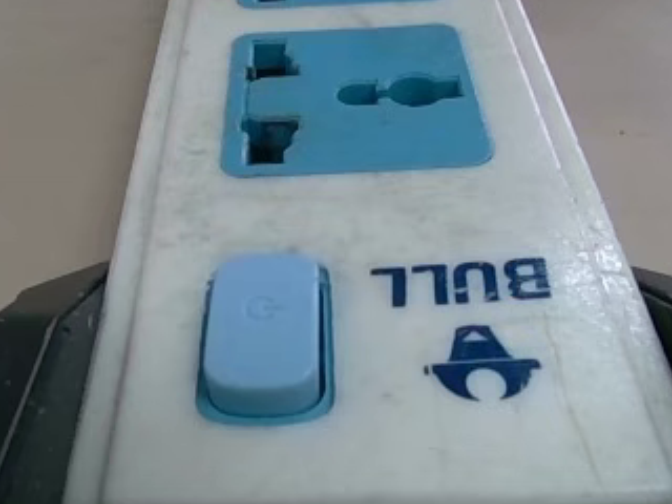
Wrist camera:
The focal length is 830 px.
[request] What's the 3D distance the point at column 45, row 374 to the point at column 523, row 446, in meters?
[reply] 0.04 meters
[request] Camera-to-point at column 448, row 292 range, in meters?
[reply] 0.08 meters
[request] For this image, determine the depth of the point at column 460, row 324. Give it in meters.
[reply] 0.08 meters
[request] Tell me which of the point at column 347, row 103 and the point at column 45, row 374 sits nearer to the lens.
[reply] The point at column 45, row 374
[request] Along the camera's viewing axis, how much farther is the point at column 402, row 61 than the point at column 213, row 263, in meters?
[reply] 0.03 meters
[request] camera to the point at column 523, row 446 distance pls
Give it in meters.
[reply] 0.07 meters
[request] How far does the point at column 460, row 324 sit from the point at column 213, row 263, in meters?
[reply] 0.03 meters
